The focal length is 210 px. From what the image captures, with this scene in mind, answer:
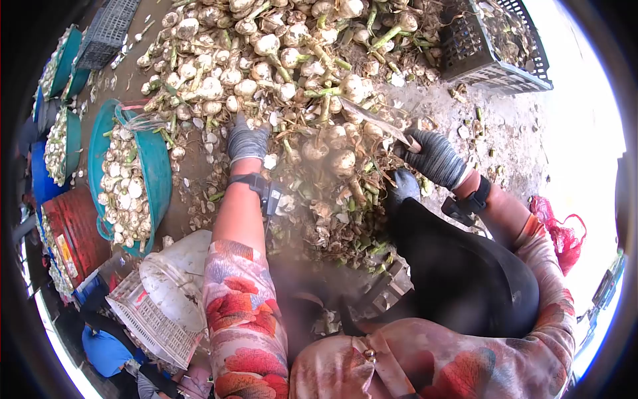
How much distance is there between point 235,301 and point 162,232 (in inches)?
27.77

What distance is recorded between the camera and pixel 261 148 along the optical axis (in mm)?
370

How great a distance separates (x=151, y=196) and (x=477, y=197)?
71.4 centimetres

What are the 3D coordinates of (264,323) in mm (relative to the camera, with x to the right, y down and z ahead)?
(-71, 150, 218)

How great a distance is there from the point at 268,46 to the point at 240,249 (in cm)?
40.8

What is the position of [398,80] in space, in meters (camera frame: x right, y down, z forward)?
(0.199, -0.314, 0.427)

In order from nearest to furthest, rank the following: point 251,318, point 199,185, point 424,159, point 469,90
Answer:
1. point 251,318
2. point 424,159
3. point 469,90
4. point 199,185

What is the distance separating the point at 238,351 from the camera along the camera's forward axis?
16.3cm

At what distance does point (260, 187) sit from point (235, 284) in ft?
0.554

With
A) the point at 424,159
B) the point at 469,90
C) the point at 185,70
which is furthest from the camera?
the point at 469,90

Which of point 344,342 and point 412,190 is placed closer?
point 344,342

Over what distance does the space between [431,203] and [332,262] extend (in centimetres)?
34.8

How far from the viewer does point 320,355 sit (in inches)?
7.68

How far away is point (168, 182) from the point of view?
1.733ft

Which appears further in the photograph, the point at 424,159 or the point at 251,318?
the point at 424,159

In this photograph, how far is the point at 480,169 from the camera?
1.575 feet

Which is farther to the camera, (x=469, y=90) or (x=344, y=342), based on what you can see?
(x=469, y=90)

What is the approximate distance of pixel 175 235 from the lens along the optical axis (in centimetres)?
64.8

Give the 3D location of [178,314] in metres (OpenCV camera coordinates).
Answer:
(-0.459, 0.359, 0.470)

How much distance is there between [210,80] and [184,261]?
1.486ft

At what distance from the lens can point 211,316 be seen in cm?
20.6

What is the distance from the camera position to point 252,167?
344mm

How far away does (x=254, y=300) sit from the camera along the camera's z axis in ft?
0.786
